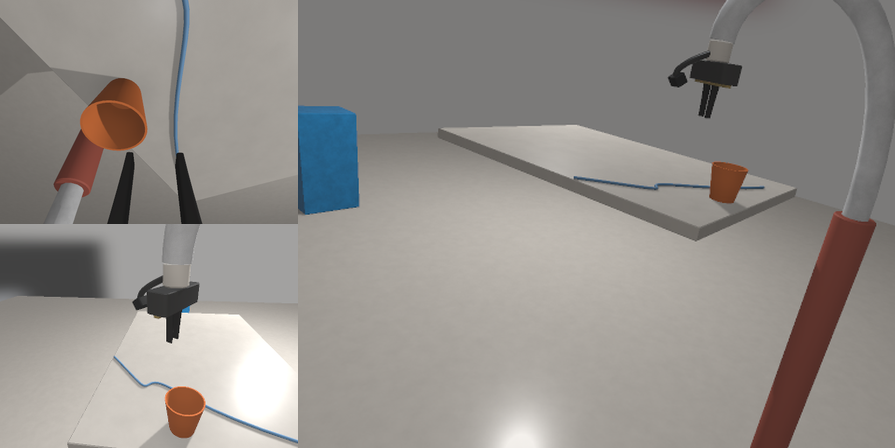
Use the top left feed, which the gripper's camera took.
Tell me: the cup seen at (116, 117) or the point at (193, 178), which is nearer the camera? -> The cup seen at (116, 117)
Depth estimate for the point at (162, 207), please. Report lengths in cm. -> Around 246.1 centimeters
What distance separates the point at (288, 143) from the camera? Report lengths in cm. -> Around 34.1 centimeters
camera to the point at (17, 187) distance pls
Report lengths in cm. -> Around 224.1 centimeters
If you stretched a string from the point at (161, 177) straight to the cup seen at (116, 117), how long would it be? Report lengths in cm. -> Around 22.1 centimeters
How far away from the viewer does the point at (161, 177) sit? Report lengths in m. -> Around 0.421 meters
